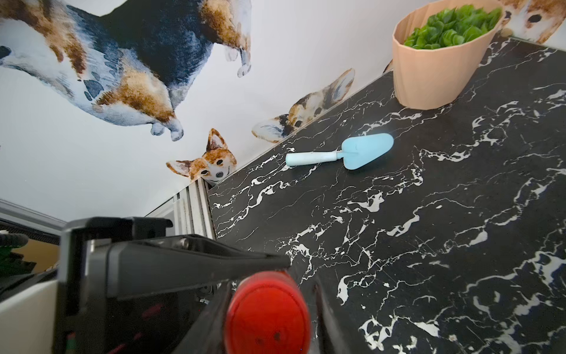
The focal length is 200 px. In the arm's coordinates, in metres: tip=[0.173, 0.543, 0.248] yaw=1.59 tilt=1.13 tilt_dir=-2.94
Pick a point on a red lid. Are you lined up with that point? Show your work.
Red lid: pixel (266, 319)
Going straight down, the gripper lands at: (276, 292)
Gap right in the image ≈ 0.001 m
Gap up in the image ≈ -0.010 m
Image right, in the arm's axes = (cos(yaw), sin(yaw)) = (cos(1.59), sin(1.59)) = (-0.019, 1.000)
Image up, in the arm's axes = (-sin(yaw), cos(yaw)) = (-1.000, -0.019)
Move = gap right · image right + gap up · image up = 0.001 · (-0.019, 1.000) + (-0.010) · (-1.000, -0.019) = (0.010, 0.001) m
Target = tip + move = (0.173, 0.543) + (0.010, 0.001) = (0.183, 0.544) m
Length of the move = √(0.010² + 0.001²) = 0.010 m
Lined up (within 0.02 m)? 0.010 < 0.02, so yes
